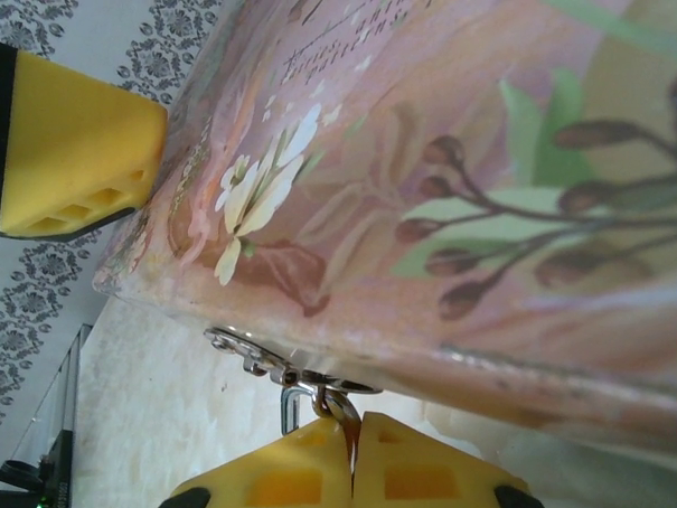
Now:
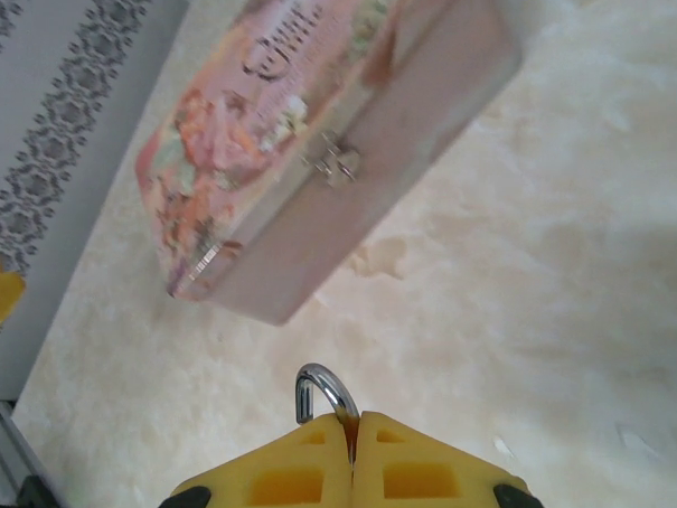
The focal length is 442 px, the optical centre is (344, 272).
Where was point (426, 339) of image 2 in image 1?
out of view
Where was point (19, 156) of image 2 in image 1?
[120, 70]
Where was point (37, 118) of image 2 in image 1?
[143, 27]
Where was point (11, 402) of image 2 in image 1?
[93, 328]
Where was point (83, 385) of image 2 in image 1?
[121, 353]
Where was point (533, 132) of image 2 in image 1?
out of view
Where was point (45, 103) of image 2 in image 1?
[153, 9]
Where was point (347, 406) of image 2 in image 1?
on the gripper
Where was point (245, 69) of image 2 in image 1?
out of view
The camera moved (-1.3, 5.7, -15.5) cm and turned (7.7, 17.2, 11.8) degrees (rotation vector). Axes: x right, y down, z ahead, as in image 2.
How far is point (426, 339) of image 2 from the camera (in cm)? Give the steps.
Match in image 1: out of view, so can't triangulate
Depth by eye ≈ 23.9 cm
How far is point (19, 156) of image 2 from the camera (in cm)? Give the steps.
Match in image 1: (120, 70)
Lens distortion: small
With the camera's turn undone = (120, 70) rotated by (-7.7, -17.2, -11.8) degrees = (-107, 172)
Parallax in x = -107 − 19 = -126 px
Pixels from centre = -107 − 344 = -451 px
Depth = (focal length × move right − pixels from centre × move ahead) ÷ parallax = (442 × (-1.3) − (-451) × (-15.5)) ÷ (-126) = (-574.6 − 6990.5) ÷ (-126) = -7565.1 ÷ (-126) = 60.0 cm
